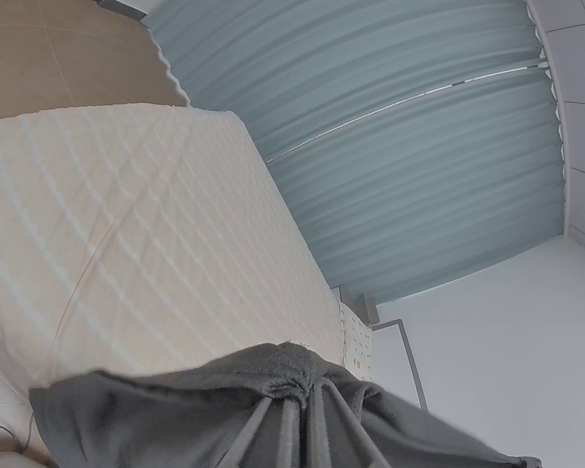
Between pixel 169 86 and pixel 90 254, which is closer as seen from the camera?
pixel 90 254

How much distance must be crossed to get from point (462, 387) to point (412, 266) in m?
1.132

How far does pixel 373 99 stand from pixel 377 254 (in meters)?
1.257

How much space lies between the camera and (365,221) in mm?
1902

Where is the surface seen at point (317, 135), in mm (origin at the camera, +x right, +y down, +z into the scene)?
(175, -726, 1675)

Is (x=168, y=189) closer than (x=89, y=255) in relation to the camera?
No

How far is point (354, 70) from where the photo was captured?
1443mm

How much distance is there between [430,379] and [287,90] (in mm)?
2285

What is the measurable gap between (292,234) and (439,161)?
126.9cm

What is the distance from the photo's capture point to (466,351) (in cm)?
134.2

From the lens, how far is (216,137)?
3.249 ft

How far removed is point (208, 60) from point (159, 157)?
1.462 m

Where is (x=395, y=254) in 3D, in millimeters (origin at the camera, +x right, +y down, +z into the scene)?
(922, 168, 1988)

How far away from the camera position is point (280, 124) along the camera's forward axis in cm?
167.6

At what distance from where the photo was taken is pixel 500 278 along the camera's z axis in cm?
169.1

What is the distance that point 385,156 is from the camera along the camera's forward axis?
1.661 m

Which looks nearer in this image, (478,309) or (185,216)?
(185,216)

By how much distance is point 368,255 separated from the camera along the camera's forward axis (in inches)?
80.11

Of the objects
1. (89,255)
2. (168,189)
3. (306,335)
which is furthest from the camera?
(306,335)

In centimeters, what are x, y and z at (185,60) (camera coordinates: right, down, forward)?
(-83.0, -137.2, 154.5)

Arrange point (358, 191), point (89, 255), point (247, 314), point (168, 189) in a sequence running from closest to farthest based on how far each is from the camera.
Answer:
point (89, 255) → point (168, 189) → point (247, 314) → point (358, 191)

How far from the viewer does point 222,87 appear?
1.611 meters

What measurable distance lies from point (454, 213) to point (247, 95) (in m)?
1.887
